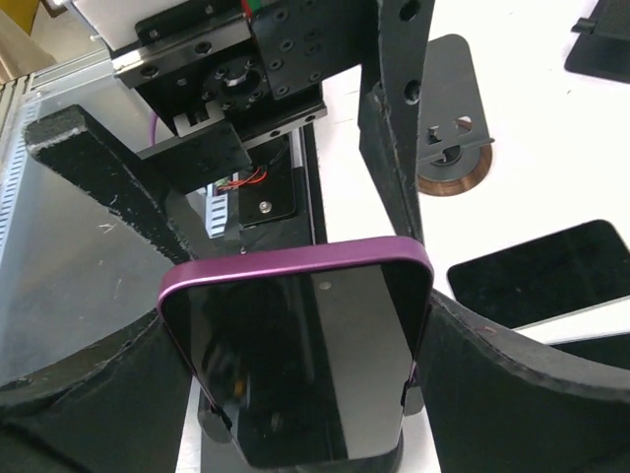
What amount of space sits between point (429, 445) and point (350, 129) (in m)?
0.44

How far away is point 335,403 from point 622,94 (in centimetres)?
46.2

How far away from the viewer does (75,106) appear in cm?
13.3

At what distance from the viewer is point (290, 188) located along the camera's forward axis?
49.0 centimetres

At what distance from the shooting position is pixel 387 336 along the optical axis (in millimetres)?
112

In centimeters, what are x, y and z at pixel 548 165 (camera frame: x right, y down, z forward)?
(22.8, -7.0, 41.7)

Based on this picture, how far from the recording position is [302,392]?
125mm

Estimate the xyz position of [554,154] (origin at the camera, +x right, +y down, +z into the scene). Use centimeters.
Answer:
(23.5, -8.1, 41.9)

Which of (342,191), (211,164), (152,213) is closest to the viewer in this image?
(152,213)

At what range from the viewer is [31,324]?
0.54m

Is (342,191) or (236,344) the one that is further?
(342,191)

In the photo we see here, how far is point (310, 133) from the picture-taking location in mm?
521

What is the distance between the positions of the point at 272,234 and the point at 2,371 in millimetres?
385

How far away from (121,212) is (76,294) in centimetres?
44.5

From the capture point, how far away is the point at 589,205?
38.9 centimetres

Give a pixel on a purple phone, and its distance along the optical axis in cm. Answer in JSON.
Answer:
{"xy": [299, 355], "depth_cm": 11.4}

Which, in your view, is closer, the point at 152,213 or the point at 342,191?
the point at 152,213

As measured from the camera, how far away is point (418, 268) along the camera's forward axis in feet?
0.32
